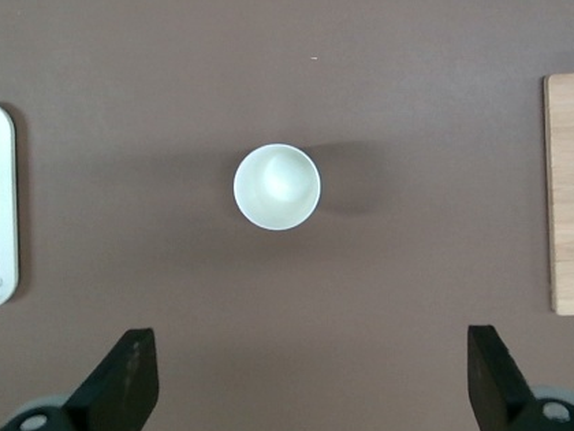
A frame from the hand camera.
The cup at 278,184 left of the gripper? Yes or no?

Yes

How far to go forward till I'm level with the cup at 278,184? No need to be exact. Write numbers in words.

Thirty-eight centimetres

